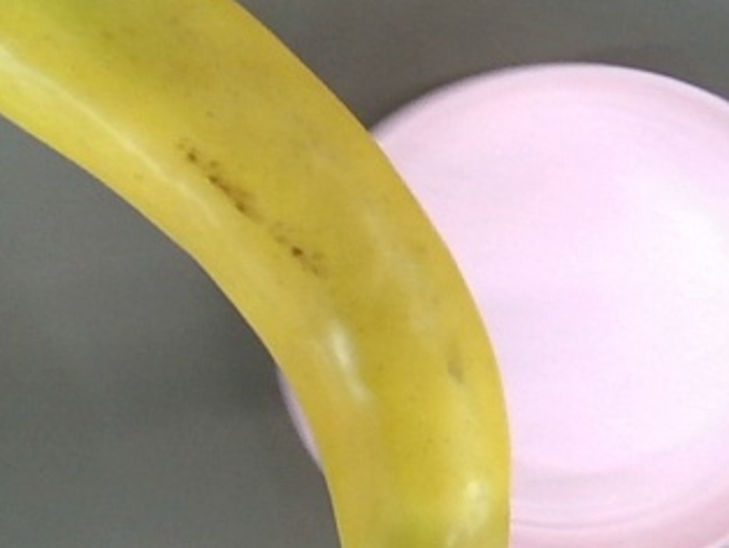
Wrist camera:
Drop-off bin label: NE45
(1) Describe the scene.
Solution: A yellow banana with some green tinges curves through the view close to the camera. Behind it, a round pink plate sits on a plain gray surface, partly cut off by the edge of the photo.
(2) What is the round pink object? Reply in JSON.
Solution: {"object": "plate"}
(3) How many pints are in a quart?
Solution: Two pints
(4) Find the distance between the surface at (574,87) and the surface at (648,532).
Solution: 17.1 centimetres
(5) How long would a straight line from the pink plate at (681,335) to the banana at (193,170) be?
Solution: 22.4 centimetres
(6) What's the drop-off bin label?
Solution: The drop-off bin label is NE45.
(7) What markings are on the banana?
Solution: It has a broken line of small dark brown specks.
